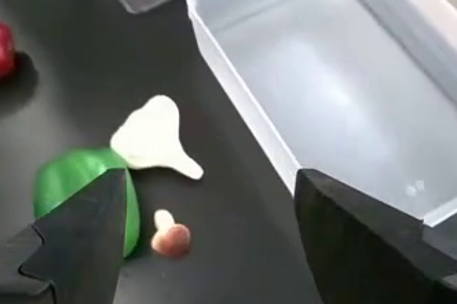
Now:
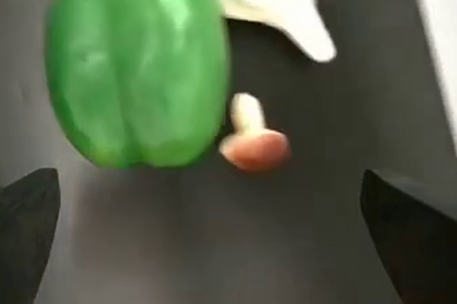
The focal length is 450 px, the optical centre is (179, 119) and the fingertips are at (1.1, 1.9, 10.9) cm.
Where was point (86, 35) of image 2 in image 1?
[53, 192]
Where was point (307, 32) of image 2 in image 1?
[184, 165]
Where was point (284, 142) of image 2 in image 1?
[185, 229]
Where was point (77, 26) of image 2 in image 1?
[48, 189]
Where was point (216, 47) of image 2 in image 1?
[125, 184]
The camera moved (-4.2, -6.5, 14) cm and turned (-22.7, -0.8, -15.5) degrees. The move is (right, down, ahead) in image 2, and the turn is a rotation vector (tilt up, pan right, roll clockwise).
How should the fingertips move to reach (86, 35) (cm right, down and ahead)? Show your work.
Same point in image 1: (53, 192)
Lens distortion: small
Without the rotation = (53, 192) rotated by (22.7, 0.8, 15.5) degrees = (65, -24)
Shift in y = -24 - 35 = -59 px
Pixels from centre = -24 - 119 = -143 px
Depth = (focal length * move down - pixels from centre * move ahead) / shift = (450 * (-6.5) - (-143) * 14) / (-59) = (-2925 - (-2002)) / (-59) = -923 / (-59) = 15.6 cm
Right of the camera = (x - centre x) * depth / focal length = (86 - 179) * 15.6 / 450 = -3.2 cm
Down from the camera = (y - centre y) * depth / focal length = (35 - 119) * 15.6 / 450 = -2.9 cm
Offset = (right, down, depth) - fingertips = (-3.2, -2.9, 15.6) - (1.1, 1.9, 10.9) = (-4.3, -4.8, 4.7) cm
Between the fingers? no
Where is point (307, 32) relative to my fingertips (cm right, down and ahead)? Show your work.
Same point in image 1: (184, 165)
Lens distortion: small
Without the rotation = (184, 165) rotated by (22.7, 0.8, 15.5) degrees = (203, -15)
Shift in x = 203 - 307 = -104 px
Pixels from centre = 203 - 179 = 24 px
Depth = (focal length * move right - pixels from centre * move ahead) / shift = (450 * (-4.2) - 24 * 14) / (-104) = (-1890 - 336) / (-104) = -2226 / (-104) = 21.4 cm
Right of the camera = (x - centre x) * depth / focal length = (307 - 179) * 21.4 / 450 = 6.1 cm
Down from the camera = (y - centre y) * depth / focal length = (32 - 119) * 21.4 / 450 = -4.1 cm
Offset = (right, down, depth) - fingertips = (6.1, -4.1, 21.4) - (1.1, 1.9, 10.9) = (5.0, -6.0, 10.5) cm
Between the fingers? no
